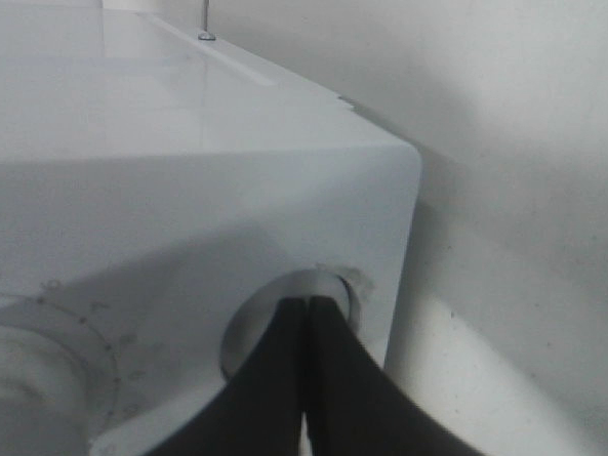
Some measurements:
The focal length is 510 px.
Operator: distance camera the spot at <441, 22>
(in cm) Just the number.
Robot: 13.1
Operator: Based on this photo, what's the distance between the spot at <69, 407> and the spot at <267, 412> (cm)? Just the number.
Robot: 3.5
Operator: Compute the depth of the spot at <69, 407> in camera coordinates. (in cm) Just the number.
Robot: 8.6
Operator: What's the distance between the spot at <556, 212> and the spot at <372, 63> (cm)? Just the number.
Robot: 8.0
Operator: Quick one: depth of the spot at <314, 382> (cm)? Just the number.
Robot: 9.8
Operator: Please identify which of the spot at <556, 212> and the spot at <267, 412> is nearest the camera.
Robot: spot at <267, 412>
